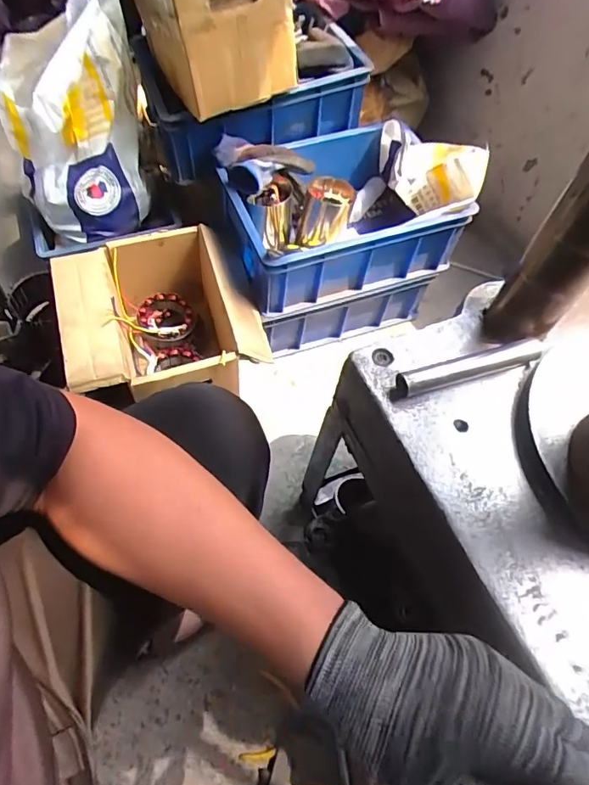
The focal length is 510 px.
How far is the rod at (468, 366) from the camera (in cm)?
51.2
